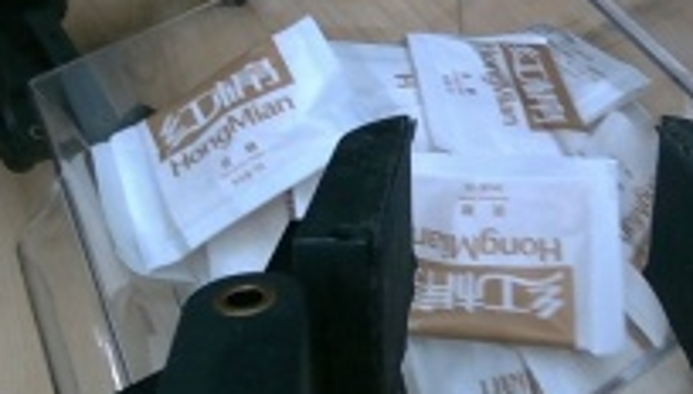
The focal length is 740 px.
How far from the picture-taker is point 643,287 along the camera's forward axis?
0.604 feet

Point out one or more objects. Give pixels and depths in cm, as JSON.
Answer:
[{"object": "sachet", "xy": [501, 239], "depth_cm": 17.8}]

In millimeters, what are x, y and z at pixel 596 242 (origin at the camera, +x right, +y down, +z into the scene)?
(61, 11, 174)

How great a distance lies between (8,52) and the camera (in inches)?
9.95

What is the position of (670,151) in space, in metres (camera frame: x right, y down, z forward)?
(0.040, -0.006, 0.087)

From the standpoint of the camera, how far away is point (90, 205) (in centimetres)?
19.4

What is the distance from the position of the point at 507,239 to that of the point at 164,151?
0.098 metres

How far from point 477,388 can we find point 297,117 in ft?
0.276

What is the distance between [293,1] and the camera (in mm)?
219

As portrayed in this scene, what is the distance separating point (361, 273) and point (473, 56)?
169 mm

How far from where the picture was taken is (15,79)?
0.251m

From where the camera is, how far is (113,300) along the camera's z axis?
182mm

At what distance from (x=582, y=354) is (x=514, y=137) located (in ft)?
0.212

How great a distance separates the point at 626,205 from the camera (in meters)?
0.197

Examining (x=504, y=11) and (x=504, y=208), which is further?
(x=504, y=11)

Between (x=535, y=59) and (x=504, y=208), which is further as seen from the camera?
(x=535, y=59)

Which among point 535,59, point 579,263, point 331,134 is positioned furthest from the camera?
point 535,59

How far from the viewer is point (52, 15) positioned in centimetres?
26.9
